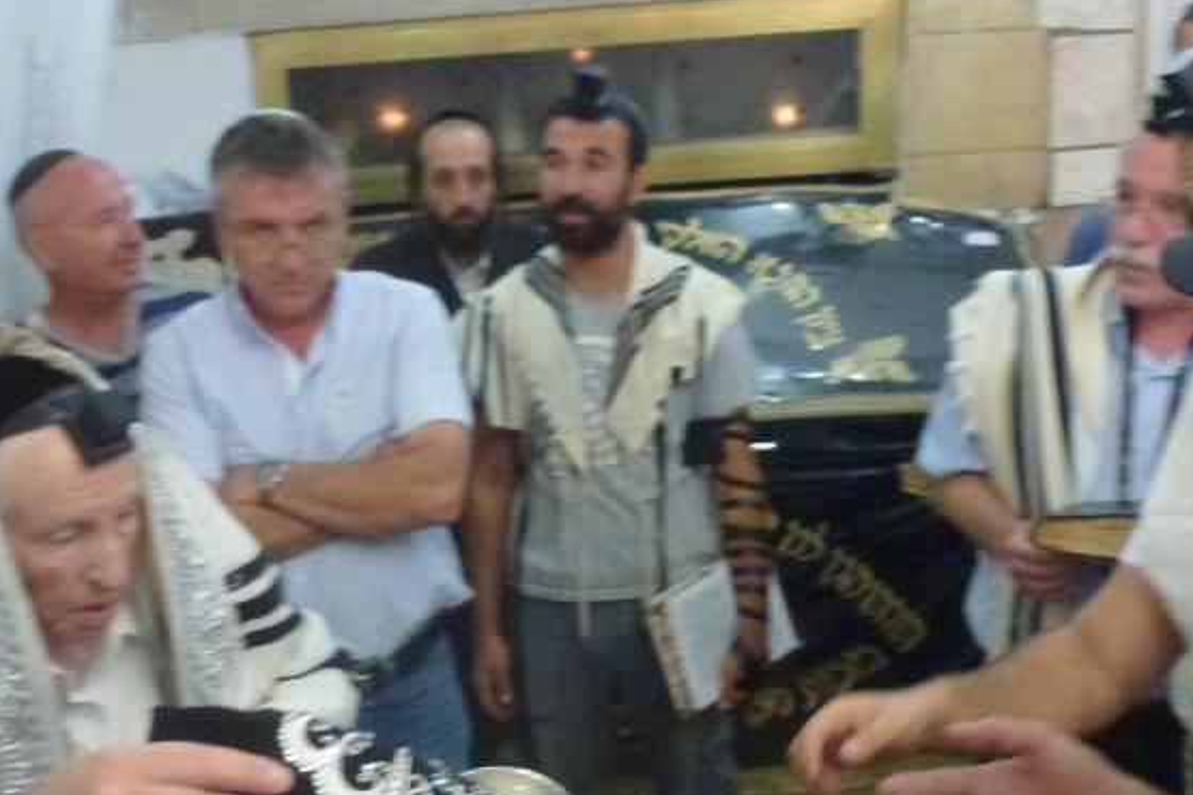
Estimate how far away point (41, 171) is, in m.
2.397
